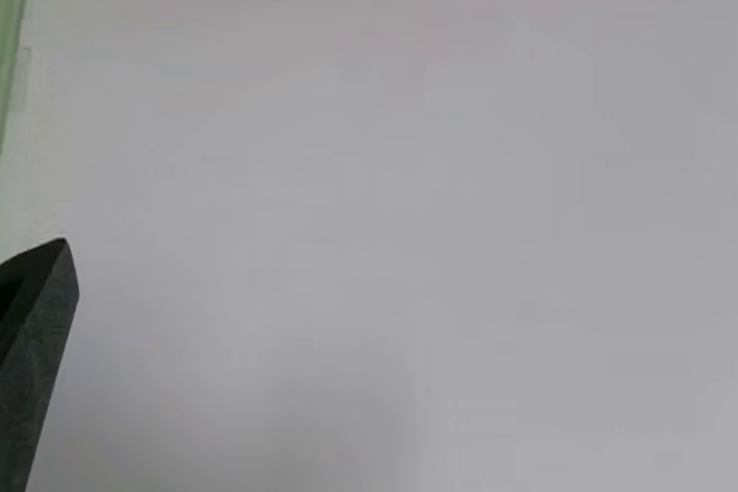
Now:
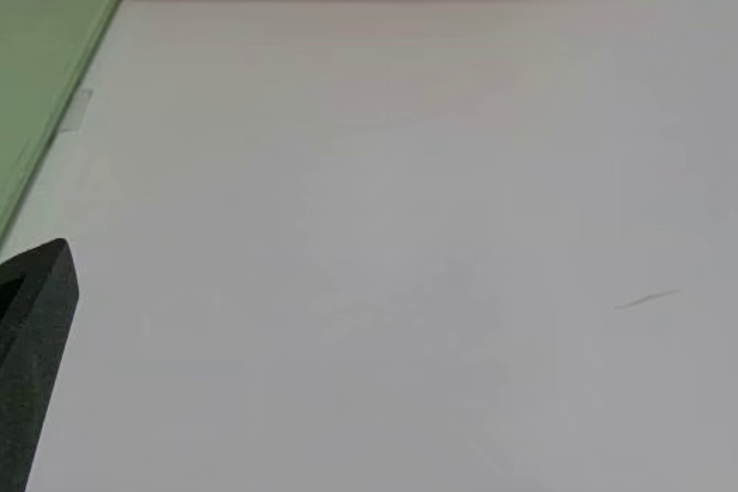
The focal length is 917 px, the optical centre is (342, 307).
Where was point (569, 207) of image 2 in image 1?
[468, 206]
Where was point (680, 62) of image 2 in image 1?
[592, 3]
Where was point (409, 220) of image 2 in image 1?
[331, 224]
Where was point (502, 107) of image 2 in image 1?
[420, 71]
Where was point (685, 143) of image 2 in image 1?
[578, 120]
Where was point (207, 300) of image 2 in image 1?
[165, 320]
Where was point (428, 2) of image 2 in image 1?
out of view
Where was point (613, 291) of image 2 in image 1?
[493, 303]
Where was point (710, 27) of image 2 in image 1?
out of view
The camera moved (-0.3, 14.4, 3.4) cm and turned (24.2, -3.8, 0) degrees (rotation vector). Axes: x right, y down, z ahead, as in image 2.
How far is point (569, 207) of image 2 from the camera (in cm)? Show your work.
Same point in image 1: (468, 206)
Lens distortion: small
Without the rotation = (468, 206) rotated by (-24.2, 3.8, 0) degrees = (539, 605)
Parallax in y = 605 - 207 = 398 px
Pixels from centre = 605 - 307 = 298 px
Depth = (focal length * move down - pixels from centre * move ahead) / parallax = (917 * 14.4 - 298 * 3.4) / 398 = (13204.8 - 1013.2) / 398 = 12191.6 / 398 = 30.6 cm
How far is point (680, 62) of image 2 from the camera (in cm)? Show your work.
Same point in image 1: (592, 3)
Lens distortion: small
Without the rotation = (592, 3) rotated by (-24.2, 3.8, 0) degrees = (646, 399)
Parallax in y = 399 - 62 = 337 px
Pixels from centre = 399 - 307 = 92 px
Depth = (focal length * move down - pixels from centre * move ahead) / parallax = (917 * 14.4 - 92 * 3.4) / 337 = (13204.8 - 312.8) / 337 = 12892 / 337 = 38.3 cm
